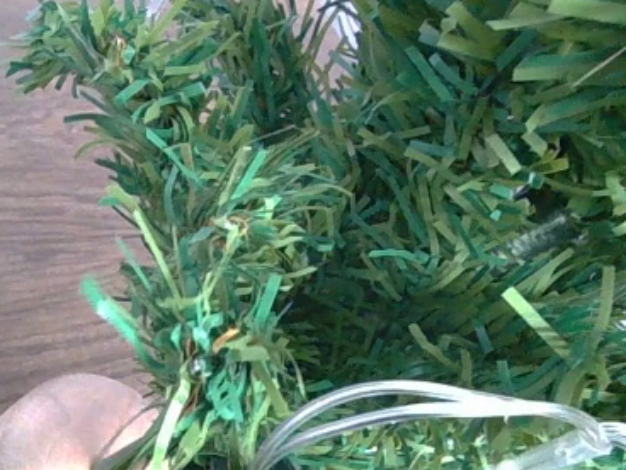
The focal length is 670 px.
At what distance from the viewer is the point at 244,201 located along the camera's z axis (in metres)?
0.097

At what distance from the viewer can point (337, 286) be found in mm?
158

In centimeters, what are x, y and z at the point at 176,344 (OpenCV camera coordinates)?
(-1.9, 1.5, 8.9)

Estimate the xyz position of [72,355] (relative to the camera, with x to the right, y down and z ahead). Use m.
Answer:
(-0.131, 0.065, 0.350)

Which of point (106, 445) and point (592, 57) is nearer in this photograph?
point (592, 57)

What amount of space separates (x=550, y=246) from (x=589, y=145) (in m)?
0.027

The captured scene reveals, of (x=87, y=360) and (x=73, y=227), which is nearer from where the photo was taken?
(x=87, y=360)

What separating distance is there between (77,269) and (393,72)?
12.12 inches

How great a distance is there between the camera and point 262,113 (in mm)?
161

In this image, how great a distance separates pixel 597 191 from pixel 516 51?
2.8 cm

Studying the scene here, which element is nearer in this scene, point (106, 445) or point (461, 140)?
point (461, 140)

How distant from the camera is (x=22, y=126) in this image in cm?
40.4

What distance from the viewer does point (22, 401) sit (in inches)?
10.57

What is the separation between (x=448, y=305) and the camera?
13.7 cm

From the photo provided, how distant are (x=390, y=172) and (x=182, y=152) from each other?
0.168ft

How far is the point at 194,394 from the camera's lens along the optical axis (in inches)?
3.54

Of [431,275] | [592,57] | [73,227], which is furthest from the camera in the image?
[73,227]

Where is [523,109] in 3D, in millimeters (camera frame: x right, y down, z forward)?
(29, -17, 97)

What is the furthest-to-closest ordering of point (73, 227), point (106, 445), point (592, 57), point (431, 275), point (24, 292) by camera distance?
point (73, 227) → point (24, 292) → point (106, 445) → point (431, 275) → point (592, 57)

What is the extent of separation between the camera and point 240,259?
97mm

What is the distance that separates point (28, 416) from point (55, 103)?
0.799 ft

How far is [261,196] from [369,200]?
5.3cm

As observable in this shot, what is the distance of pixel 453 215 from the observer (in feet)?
0.414
